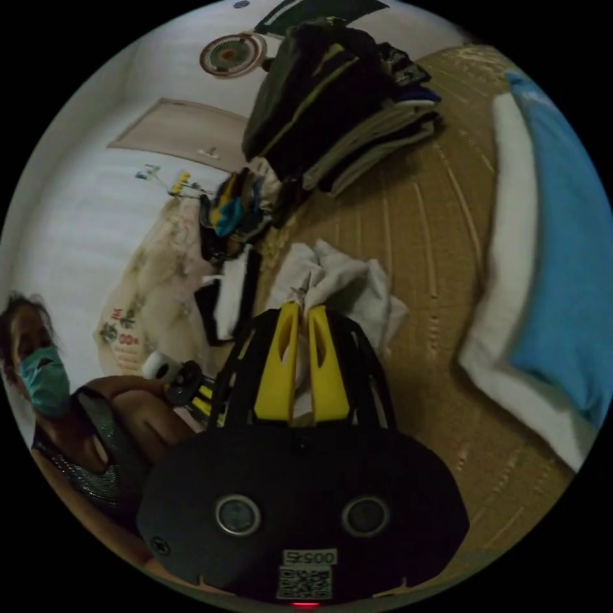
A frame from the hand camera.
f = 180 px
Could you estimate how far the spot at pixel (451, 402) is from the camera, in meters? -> 0.135
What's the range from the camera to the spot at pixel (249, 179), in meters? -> 0.622
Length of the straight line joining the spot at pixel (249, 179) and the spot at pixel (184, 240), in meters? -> 0.776
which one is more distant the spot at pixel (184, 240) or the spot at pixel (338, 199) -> spot at pixel (184, 240)
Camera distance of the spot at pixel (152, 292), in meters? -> 0.924
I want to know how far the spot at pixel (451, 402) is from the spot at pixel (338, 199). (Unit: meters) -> 0.423
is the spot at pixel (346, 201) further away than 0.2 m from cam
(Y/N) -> Y
